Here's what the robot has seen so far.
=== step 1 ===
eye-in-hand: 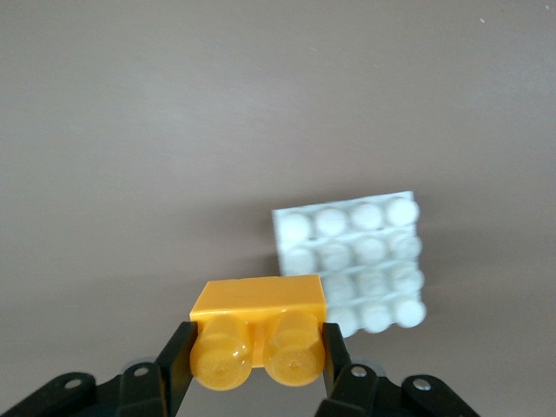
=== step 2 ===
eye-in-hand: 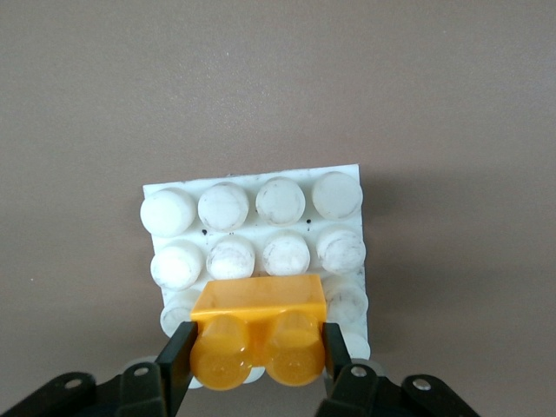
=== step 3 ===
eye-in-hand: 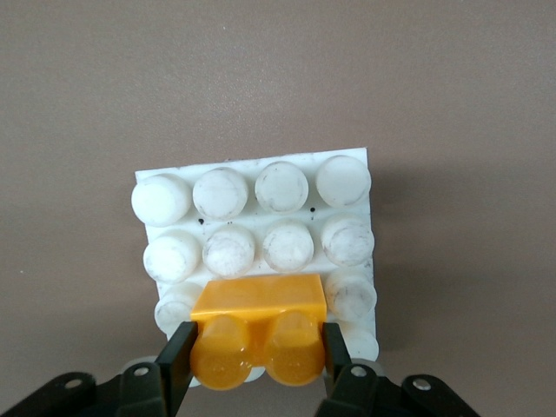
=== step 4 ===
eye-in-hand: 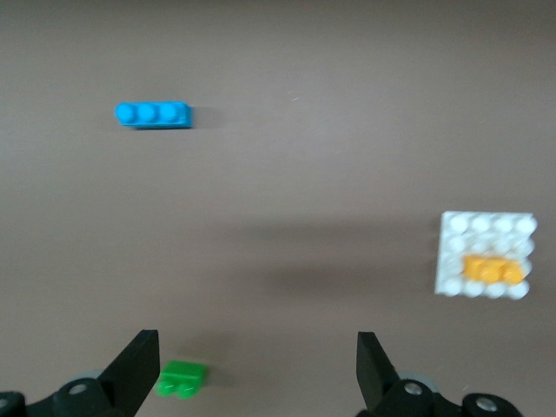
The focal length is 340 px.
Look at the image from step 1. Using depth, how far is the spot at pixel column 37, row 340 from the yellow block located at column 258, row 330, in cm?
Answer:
28.6
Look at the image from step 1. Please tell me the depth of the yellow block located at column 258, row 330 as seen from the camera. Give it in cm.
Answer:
15.1
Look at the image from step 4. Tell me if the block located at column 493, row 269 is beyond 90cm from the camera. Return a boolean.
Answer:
false
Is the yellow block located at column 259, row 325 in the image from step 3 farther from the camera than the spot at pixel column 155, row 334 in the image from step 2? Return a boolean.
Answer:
false
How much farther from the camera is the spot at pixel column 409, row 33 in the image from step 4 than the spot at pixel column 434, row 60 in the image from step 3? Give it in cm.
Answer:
29.9
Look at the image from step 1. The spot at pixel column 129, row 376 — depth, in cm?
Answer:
11.1
